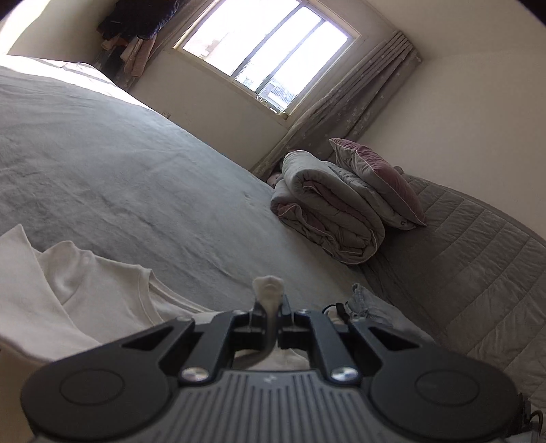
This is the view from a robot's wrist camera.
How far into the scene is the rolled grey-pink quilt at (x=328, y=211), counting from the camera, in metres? approx. 1.008 metres
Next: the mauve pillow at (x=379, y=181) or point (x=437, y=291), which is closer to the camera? point (x=437, y=291)
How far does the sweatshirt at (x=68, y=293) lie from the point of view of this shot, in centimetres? approx. 18.8 centimetres
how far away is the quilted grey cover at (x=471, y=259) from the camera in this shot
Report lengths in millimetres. approx. 761 millimetres
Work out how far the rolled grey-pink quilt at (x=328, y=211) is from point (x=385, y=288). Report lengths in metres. approx. 0.403 metres
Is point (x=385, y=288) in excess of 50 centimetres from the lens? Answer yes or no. yes
